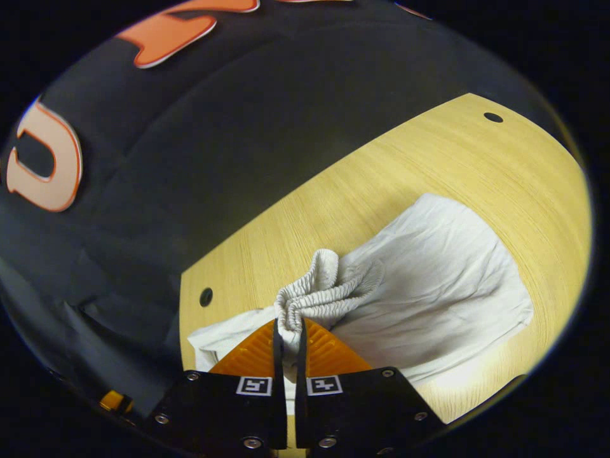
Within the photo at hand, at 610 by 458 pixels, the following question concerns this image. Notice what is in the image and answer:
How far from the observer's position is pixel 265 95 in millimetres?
293

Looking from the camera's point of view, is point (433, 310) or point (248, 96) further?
point (248, 96)

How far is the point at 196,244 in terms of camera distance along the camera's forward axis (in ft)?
1.66

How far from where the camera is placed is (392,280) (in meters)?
0.19

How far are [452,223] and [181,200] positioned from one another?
511mm

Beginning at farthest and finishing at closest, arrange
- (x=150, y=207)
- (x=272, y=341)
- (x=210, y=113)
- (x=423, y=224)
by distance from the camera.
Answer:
1. (x=150, y=207)
2. (x=210, y=113)
3. (x=423, y=224)
4. (x=272, y=341)

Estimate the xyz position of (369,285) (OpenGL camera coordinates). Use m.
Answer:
(0.069, -0.067, -0.200)

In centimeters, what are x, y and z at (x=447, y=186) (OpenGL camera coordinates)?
(26.1, 8.8, -29.8)

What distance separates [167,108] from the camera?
0.773 feet

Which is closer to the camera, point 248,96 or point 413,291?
point 413,291

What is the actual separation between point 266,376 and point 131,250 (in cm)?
59.3

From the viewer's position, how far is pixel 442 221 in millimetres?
194

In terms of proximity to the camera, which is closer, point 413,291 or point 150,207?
point 413,291

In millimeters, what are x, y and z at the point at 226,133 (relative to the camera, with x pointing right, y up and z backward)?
(-148, 214, -335)

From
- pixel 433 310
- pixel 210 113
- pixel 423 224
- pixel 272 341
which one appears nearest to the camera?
pixel 272 341

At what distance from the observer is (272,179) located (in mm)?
458

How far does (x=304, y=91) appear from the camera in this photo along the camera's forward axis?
31.2 cm

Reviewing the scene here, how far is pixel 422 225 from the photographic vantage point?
20.7 cm

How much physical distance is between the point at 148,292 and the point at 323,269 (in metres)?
0.66

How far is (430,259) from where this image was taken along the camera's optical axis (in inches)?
7.22

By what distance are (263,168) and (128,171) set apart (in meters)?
0.31

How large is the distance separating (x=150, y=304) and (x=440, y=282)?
2.728ft

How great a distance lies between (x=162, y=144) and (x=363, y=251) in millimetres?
409
